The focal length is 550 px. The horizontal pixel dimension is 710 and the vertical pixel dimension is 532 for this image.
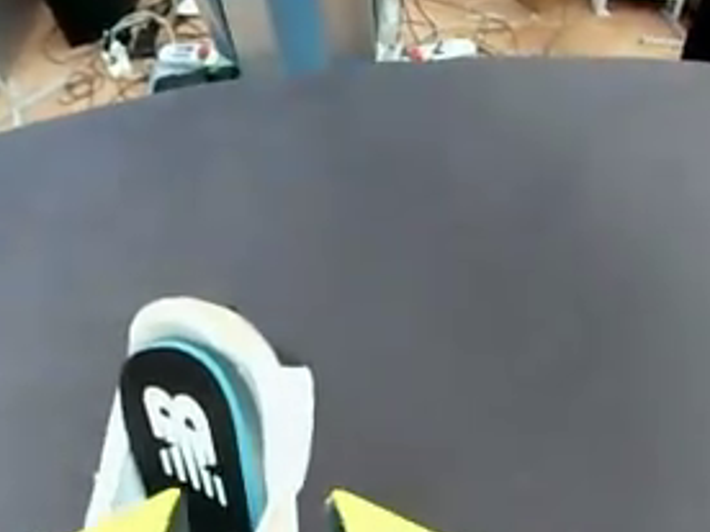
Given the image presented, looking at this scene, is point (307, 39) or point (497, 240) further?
point (307, 39)

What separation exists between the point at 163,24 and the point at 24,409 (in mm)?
1877

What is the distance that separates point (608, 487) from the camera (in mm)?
280

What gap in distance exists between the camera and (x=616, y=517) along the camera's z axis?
0.886ft

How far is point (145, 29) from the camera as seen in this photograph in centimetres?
181.9

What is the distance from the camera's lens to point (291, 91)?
0.461m

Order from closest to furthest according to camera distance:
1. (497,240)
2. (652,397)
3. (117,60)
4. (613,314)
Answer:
1. (652,397)
2. (613,314)
3. (497,240)
4. (117,60)

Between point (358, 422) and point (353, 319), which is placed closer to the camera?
point (358, 422)

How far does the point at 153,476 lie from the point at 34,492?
132mm

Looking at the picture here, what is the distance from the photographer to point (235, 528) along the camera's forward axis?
0.225 metres

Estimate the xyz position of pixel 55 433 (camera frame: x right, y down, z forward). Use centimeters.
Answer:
(-19.6, 11.2, 30.9)

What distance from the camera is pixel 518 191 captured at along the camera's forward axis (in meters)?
0.391

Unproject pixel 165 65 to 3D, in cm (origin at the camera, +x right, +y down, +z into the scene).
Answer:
(-41.9, -46.9, 114.0)

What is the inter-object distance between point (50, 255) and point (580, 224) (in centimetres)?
40.7

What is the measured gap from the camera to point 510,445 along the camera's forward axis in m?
0.298

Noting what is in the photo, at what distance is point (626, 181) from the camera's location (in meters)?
0.394

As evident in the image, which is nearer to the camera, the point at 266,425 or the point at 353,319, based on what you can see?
the point at 266,425

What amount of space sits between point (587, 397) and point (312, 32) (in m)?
0.624

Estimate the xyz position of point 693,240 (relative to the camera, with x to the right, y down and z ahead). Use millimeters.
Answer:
(265, -22, 363)

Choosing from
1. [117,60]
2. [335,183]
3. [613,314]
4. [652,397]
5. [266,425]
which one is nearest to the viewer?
[266,425]

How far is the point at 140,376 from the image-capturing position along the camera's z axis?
22.4 cm

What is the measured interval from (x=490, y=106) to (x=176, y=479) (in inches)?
14.60

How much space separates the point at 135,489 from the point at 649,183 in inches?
16.44
